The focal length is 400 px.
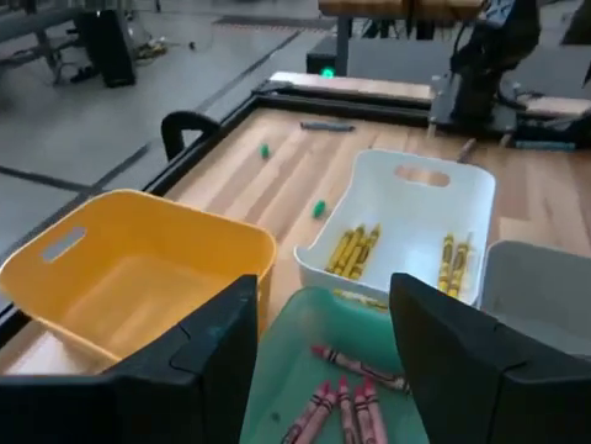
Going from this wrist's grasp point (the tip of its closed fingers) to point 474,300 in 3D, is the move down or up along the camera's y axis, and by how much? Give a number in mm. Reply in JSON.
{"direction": "down", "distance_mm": 35}

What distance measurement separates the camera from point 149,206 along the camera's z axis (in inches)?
15.30

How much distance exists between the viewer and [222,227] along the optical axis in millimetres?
358

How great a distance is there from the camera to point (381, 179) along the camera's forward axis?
0.45 metres

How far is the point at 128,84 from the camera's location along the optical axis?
3274 millimetres

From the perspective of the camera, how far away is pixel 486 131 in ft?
1.97

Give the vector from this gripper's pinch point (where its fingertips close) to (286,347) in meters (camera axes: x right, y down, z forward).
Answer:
(-0.017, 0.080, 0.209)

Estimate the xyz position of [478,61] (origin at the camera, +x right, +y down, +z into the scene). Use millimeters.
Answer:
(253, -223, 553)

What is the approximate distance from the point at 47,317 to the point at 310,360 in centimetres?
23.4

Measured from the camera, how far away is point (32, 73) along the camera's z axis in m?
3.62

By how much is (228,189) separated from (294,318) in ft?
0.88

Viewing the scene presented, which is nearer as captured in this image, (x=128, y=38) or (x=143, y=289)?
(x=143, y=289)

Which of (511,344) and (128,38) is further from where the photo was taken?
(128,38)

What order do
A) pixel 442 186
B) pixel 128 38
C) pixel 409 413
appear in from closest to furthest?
pixel 409 413, pixel 442 186, pixel 128 38

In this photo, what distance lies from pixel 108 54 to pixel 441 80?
316.9 centimetres

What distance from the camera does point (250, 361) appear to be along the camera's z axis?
91 millimetres

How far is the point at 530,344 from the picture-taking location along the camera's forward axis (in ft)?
0.22

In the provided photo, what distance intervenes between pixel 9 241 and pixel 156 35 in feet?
10.95

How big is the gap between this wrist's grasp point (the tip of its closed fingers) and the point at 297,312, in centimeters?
20.9

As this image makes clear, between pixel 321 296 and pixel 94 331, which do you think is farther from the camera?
pixel 94 331

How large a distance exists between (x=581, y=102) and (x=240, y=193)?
0.59 metres

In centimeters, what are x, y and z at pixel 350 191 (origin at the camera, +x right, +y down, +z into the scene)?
(5.9, -3.3, 43.3)

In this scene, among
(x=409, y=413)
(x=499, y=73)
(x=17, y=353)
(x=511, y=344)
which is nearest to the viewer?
(x=511, y=344)

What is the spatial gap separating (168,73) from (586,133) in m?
3.44

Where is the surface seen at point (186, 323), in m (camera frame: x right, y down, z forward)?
(-0.020, 0.019, 0.074)

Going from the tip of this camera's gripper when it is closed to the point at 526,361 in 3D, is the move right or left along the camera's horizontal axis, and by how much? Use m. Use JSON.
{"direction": "right", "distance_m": 0.026}

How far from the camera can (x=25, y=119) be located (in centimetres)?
283.7
